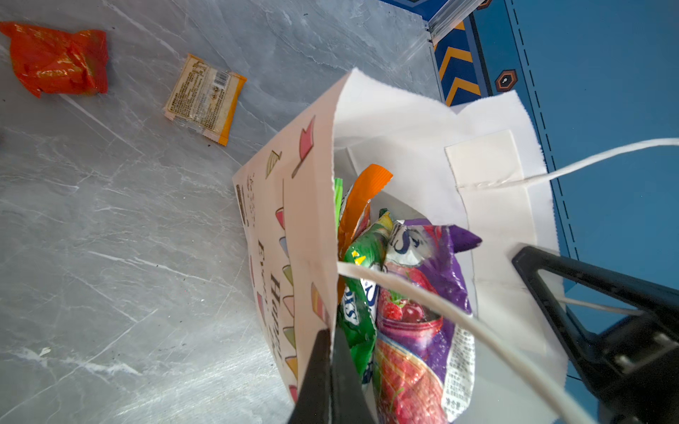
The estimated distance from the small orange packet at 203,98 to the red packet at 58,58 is 13 centimetres.
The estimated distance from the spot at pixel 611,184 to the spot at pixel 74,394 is 81 centimetres.
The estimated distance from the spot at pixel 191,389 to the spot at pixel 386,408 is 27 centimetres.
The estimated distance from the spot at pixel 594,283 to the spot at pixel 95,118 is 47 centimetres.
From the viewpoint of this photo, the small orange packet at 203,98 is 32 centimetres away.
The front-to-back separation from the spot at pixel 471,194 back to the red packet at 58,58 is 5 centimetres.
